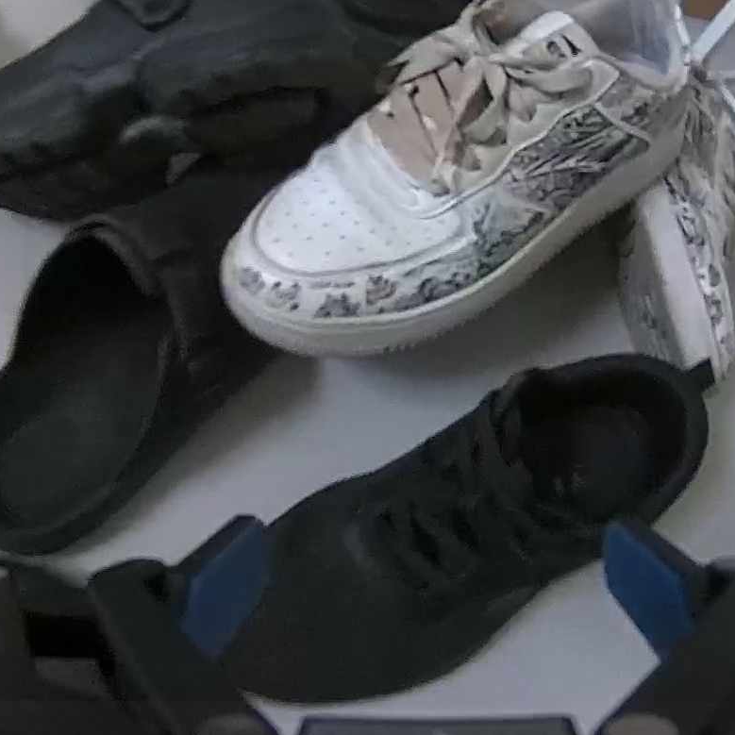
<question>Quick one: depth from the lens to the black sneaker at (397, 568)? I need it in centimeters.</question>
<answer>About 30.0 cm.</answer>
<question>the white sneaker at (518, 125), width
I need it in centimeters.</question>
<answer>About 12.5 cm.</answer>
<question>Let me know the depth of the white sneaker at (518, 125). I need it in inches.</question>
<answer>About 12.1 in.</answer>
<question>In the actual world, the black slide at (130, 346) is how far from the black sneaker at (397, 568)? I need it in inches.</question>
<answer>About 6.6 in.</answer>
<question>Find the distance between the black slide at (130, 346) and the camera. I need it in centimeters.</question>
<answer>About 32.2 cm.</answer>
